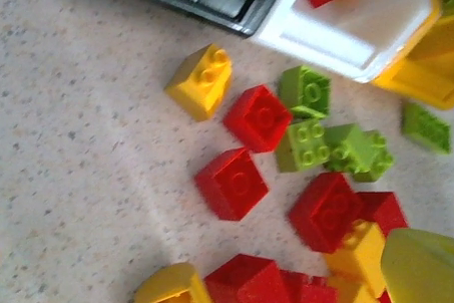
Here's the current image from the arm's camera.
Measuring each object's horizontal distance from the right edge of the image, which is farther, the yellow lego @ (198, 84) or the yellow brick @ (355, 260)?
the yellow lego
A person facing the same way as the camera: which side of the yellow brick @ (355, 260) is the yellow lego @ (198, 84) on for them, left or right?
left
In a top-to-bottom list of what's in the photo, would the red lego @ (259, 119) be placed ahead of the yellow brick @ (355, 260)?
yes
